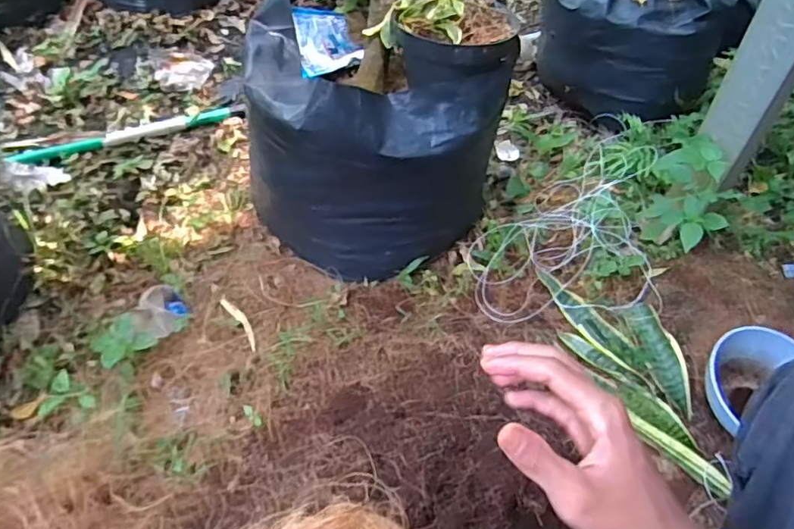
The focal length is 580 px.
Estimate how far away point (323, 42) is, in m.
0.753
